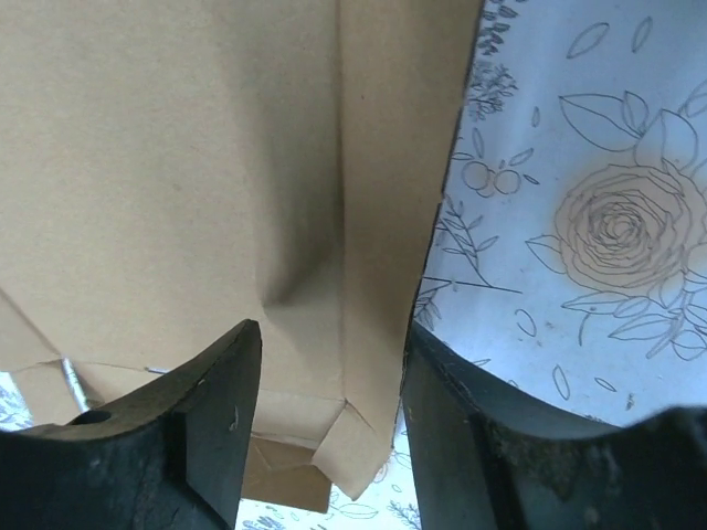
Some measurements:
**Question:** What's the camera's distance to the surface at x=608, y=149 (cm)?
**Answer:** Somewhere near 14.8 centimeters.

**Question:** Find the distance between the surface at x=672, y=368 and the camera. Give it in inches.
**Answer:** I'd say 6.1 inches.

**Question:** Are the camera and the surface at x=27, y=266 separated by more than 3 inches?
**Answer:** yes

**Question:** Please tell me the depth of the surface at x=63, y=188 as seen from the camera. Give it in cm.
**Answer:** Its depth is about 14.5 centimeters.

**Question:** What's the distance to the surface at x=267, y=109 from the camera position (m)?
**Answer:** Roughly 0.124 meters.

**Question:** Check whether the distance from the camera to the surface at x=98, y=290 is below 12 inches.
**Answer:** yes

